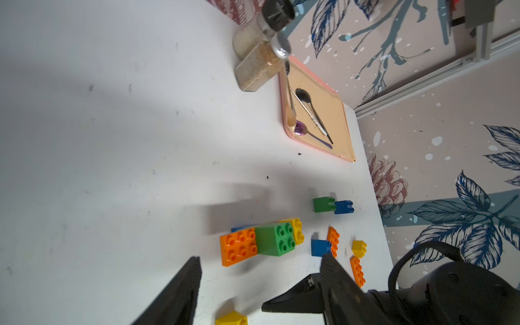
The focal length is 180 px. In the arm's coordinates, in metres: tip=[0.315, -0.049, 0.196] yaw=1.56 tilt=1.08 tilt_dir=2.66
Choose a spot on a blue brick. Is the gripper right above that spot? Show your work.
Blue brick: pixel (320, 246)
Spot straight below the gripper: (162, 255)
Offset right in the image ≈ 0.314 m
Offset up in the image ≈ 0.010 m
Image right, in the arm's axes = (cos(yaw), sin(yaw)) = (cos(1.56), sin(1.56)) = (0.011, 1.000)
Image up, in the arm's axes = (-sin(yaw), cos(yaw)) = (-1.000, 0.011)
Move = offset right × image right + offset up × image up = 0.314 × (0.011, 1.000) + 0.010 × (-1.000, 0.011) = (-0.007, 0.314) m
Target = tip + move = (0.315, -0.049) + (-0.007, 0.314) = (0.308, 0.265) m
Length of the move = √((-0.007)² + 0.314²) = 0.314 m
Lined up (within 0.02 m)? 0.314 ≥ 0.02, so no
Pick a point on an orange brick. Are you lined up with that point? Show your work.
Orange brick: pixel (239, 247)
Spot straight below the gripper: (162, 255)
Offset right in the image ≈ 0.070 m
Offset up in the image ≈ 0.008 m
Image right, in the arm's axes = (cos(yaw), sin(yaw)) = (cos(1.56), sin(1.56)) = (0.011, 1.000)
Image up, in the arm's axes = (-sin(yaw), cos(yaw)) = (-1.000, 0.011)
Move = offset right × image right + offset up × image up = 0.070 × (0.011, 1.000) + 0.008 × (-1.000, 0.011) = (-0.007, 0.070) m
Target = tip + move = (0.315, -0.049) + (-0.007, 0.070) = (0.308, 0.021) m
Length of the move = √((-0.007)² + 0.070²) = 0.070 m
Lined up (within 0.02 m)? 0.070 ≥ 0.02, so no
